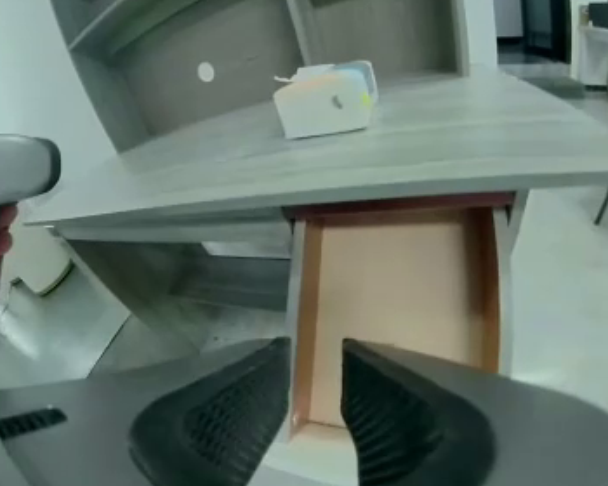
Operator: farther from camera: the single pale box at (x=323, y=101) or pixel (x=414, y=193)?
Robot: The more distant is the single pale box at (x=323, y=101).
Operator: Give me the range from the camera to pixel (x=431, y=0).
Robot: Roughly 320 millimeters.
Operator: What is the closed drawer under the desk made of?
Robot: The drawer under the desk isn't closed; it is pulled open.
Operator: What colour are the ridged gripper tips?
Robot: Black
Operator: How far away does pixel (x=549, y=153) sit from the point where this was shot?
Robot: Somewhere near 121 millimeters.
Operator: Work out how far pixel (x=549, y=153) is from the single pale box at (x=323, y=101).
Robot: Around 184 millimeters, point to point.
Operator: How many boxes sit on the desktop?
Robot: One
